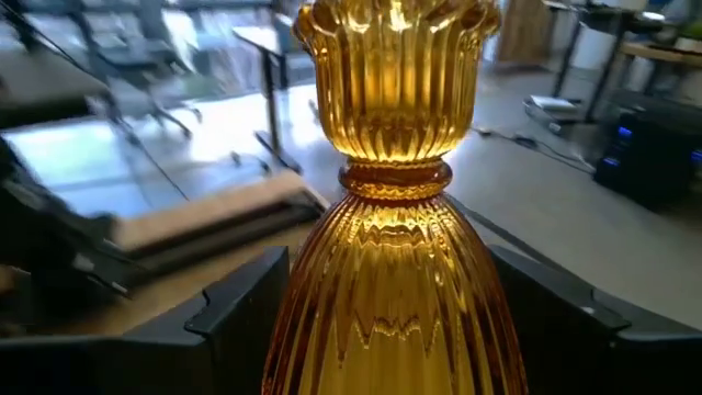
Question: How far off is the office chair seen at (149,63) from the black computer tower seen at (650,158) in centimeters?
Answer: 343.8

